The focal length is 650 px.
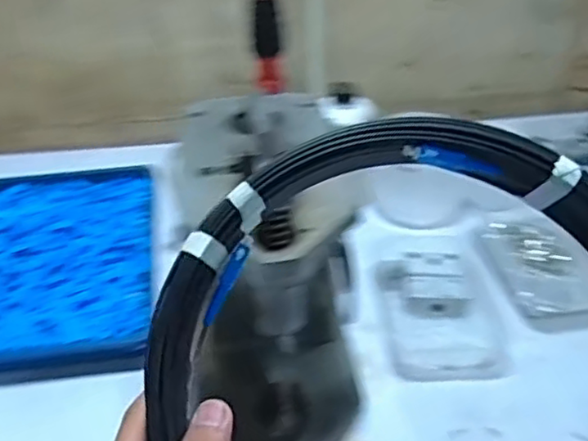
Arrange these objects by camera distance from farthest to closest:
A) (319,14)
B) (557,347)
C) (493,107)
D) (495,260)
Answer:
(493,107) → (319,14) → (495,260) → (557,347)

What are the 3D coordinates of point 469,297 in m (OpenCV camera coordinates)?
(0.183, 0.081, 0.684)

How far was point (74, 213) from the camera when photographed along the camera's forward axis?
0.786 meters

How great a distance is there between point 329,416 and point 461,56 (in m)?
0.758

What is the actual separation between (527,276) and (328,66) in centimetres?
42.0

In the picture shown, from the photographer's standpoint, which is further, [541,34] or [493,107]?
[493,107]

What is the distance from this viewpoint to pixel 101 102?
41.21 inches

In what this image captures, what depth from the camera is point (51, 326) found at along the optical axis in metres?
0.667

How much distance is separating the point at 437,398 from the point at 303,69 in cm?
52.4

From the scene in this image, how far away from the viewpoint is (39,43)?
1004 mm

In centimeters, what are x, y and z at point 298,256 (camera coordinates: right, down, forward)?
(0.3, 2.4, 43.3)

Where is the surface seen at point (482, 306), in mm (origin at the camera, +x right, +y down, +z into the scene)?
(197, 90, 684)

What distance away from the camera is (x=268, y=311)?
1.601 ft

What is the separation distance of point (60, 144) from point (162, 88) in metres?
0.200

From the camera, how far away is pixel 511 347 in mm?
655

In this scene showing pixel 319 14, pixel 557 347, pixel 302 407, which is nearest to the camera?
pixel 302 407

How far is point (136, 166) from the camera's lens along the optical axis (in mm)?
864

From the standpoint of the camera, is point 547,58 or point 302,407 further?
point 547,58

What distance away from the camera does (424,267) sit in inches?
27.75

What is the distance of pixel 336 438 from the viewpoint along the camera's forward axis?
56.7 centimetres

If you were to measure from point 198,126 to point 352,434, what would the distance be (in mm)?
301

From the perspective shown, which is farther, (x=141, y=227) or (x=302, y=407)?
(x=141, y=227)

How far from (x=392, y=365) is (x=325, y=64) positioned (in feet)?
1.579
